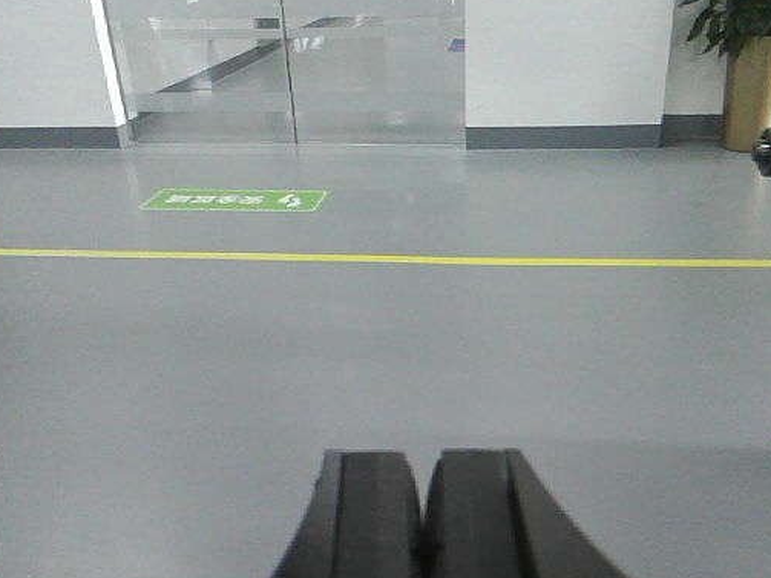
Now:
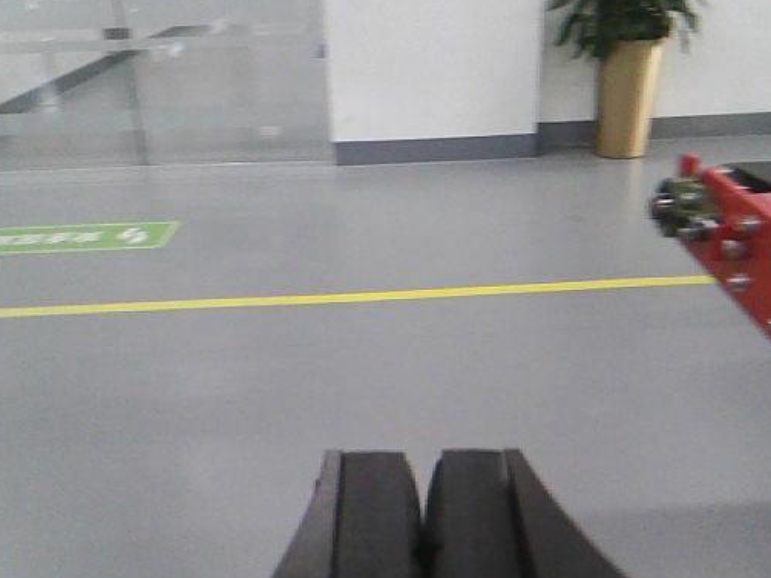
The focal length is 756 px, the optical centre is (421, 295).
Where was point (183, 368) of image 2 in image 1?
[327, 308]
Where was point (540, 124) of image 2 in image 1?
[666, 116]
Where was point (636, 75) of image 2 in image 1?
[768, 71]
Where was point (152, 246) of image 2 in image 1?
[307, 209]
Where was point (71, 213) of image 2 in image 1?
[231, 181]
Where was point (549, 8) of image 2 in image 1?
[681, 4]
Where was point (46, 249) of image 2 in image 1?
[218, 207]
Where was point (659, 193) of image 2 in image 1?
[760, 140]
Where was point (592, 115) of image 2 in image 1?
[720, 109]
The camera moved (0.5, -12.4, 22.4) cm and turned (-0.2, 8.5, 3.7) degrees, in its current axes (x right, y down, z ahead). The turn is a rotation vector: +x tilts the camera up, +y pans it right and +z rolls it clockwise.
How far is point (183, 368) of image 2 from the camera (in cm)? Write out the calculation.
Same point in image 1: (327, 308)
Lens distortion: small
Corrected for the turn = (327, 308) rotated by (0.2, -8.5, -3.7) degrees = (211, 316)
Disparity in y = 316 − 368 = -52 px
Pixels from centre = 316 − 295 = 21 px
Depth = (focal length × move down − pixels from centre × move ahead) ÷ disparity = (756 × (-12.4) − 21 × 22.4) ÷ (-52) = (-9374.4 − 470.4) ÷ (-52) = -9844.8 ÷ (-52) = 189.3 cm
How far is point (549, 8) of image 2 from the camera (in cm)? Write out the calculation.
Same point in image 1: (681, 4)
Lens distortion: small
Corrected for the turn = (681, 4) rotated by (0.2, -8.5, -3.7) degrees = (543, 0)
Disparity in y = 0 − 8 = -8 px, too small to triangulate
Depth by eye ≈ 336.7 cm
